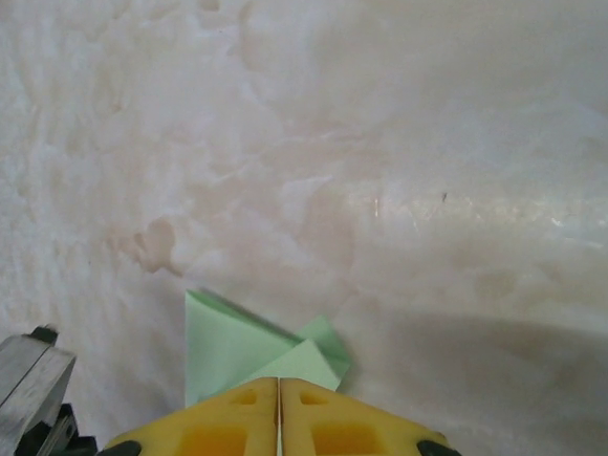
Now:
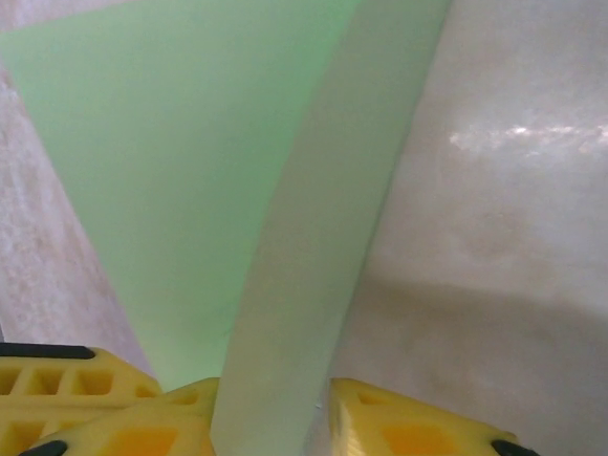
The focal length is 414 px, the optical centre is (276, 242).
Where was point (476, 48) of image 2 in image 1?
[247, 262]
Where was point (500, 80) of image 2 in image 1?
[255, 279]
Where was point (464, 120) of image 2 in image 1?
[246, 293]
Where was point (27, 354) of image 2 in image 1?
moved
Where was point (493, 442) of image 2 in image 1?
on the gripper
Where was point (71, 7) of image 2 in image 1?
[70, 164]
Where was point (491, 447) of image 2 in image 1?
on the gripper
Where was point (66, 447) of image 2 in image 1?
on the gripper
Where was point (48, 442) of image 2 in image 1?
on the gripper
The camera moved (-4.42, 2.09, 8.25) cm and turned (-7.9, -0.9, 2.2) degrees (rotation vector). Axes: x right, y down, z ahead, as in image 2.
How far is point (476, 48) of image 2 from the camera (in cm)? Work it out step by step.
In image 1: (247, 262)
Lens distortion: small
With the camera's turn undone = (247, 262) rotated by (7.9, 0.9, -2.2) degrees = (253, 206)
Shift in x = 253 - 476 = -223 px
Pixels from centre = 253 - 276 = -23 px
Depth = (focal length * move right - pixels from centre * move ahead) / shift = (414 * (-4.42) - (-23) * 8.25) / (-223) = (-1829.88 - (-189.75)) / (-223) = -1640.13 / (-223) = 7.4 cm
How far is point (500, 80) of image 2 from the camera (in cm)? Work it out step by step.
In image 1: (255, 279)
Lens distortion: small
With the camera's turn undone = (255, 279) rotated by (7.9, 0.9, -2.2) degrees = (262, 222)
Shift in x = 262 - 500 = -238 px
Pixels from centre = 262 - 276 = -14 px
Depth = (focal length * move right - pixels from centre * move ahead) / shift = (414 * (-4.42) - (-14) * 8.25) / (-238) = (-1829.88 - (-115.5)) / (-238) = -1714.38 / (-238) = 7.2 cm
